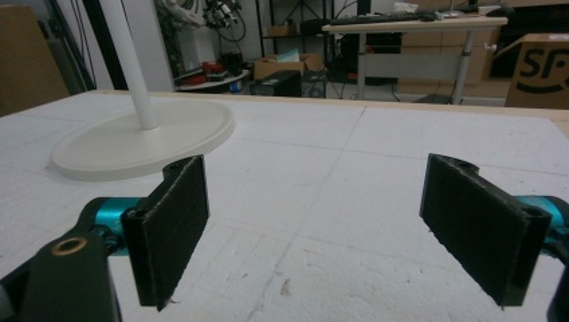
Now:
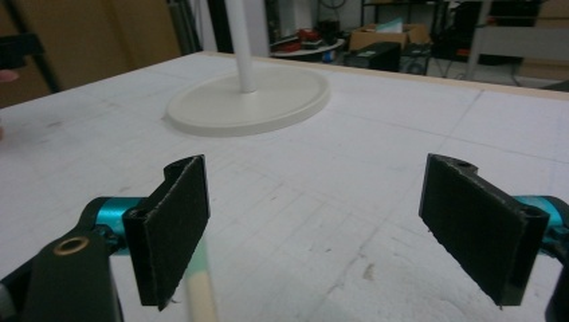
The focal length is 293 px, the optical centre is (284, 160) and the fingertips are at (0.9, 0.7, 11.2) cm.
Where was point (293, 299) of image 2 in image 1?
out of view
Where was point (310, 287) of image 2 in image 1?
[230, 318]
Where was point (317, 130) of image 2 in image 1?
[225, 159]
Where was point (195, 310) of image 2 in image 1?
out of view
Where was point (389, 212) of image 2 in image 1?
[299, 226]
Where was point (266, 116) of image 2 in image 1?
[170, 151]
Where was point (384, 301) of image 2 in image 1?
[302, 311]
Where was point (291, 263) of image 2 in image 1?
[209, 298]
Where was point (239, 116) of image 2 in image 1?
[141, 154]
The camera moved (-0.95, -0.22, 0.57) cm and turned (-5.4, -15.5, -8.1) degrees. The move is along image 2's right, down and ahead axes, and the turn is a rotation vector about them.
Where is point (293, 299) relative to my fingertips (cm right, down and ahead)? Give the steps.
Match in image 1: out of view, so can't triangulate
Estimated depth ≈ 14.3 cm
Right of the camera = (x − centre x) × depth ÷ focal length = (293 − 284) × 14.3 ÷ 293 = 0.4 cm
Down from the camera = (y − centre y) × depth ÷ focal length = (299 − 160) × 14.3 ÷ 293 = 6.8 cm
Offset = (right, down, depth) − fingertips = (0.4, 6.8, 14.3) − (0.9, 0.7, 11.2) = (-0.5, 6.1, 3.1) cm
Between the fingers? no
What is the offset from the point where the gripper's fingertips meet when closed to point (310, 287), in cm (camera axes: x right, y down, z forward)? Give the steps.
Match in image 1: (230, 318)
Lens distortion: small
Without the rotation = (230, 318) rotated by (5.4, 15.5, 8.1) degrees = (292, 278)
Shift in x = 292 − 310 = -18 px
Pixels from centre = 292 − 284 = 8 px
Depth = (focal length × move right − pixels from centre × move ahead) ÷ shift = (293 × (-0.95) − 8 × 0.57) ÷ (-18) = (-278.35 − 4.56) ÷ (-18) = -282.91 ÷ (-18) = 15.7 cm
Right of the camera = (x − centre x) × depth ÷ focal length = (310 − 284) × 15.7 ÷ 293 = 1.4 cm
Down from the camera = (y − centre y) × depth ÷ focal length = (287 − 160) × 15.7 ÷ 293 = 6.8 cm
Offset = (right, down, depth) − fingertips = (1.4, 6.8, 15.7) − (0.9, 0.7, 11.2) = (0.5, 6.1, 4.5) cm
Between the fingers? no
